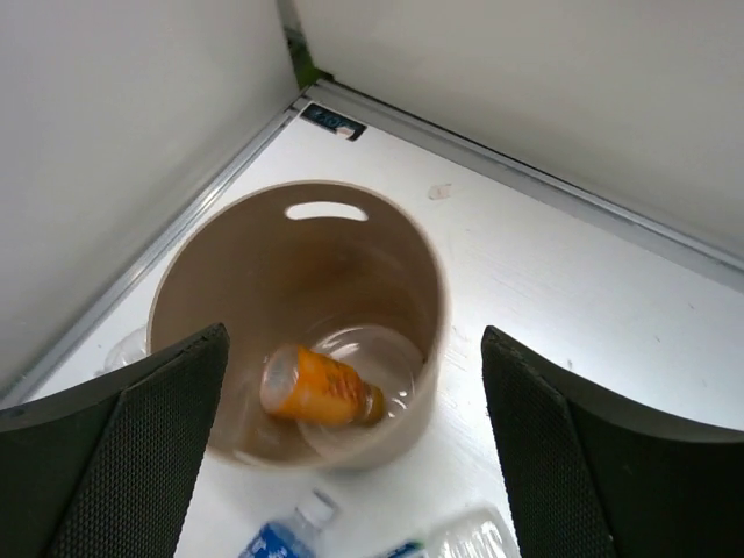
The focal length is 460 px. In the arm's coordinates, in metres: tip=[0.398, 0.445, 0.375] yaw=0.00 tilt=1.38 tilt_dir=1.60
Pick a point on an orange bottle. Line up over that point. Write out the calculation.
Orange bottle: pixel (308, 386)
Going straight down, the gripper lands at: (424, 465)
Offset right in the picture: about -0.072 m
Offset up in the picture: about 0.035 m
Picture right, in the arm's axes = (cos(yaw), sin(yaw)) = (cos(0.00), sin(0.00)) = (1.000, 0.000)
Picture up, in the arm's axes = (-sin(yaw), cos(yaw)) = (0.000, 1.000)
Move = offset right * picture right + offset up * picture up = -0.072 * (1.000, 0.000) + 0.035 * (0.000, 1.000) = (-0.072, 0.035) m
Goal = tip + move = (0.398, 0.445) + (-0.072, 0.035) = (0.326, 0.480) m
Length of the move = sqrt((-0.072)^2 + 0.035^2) = 0.080 m
Lined up to begin with (within 0.02 m)? 0.080 >= 0.02, so no
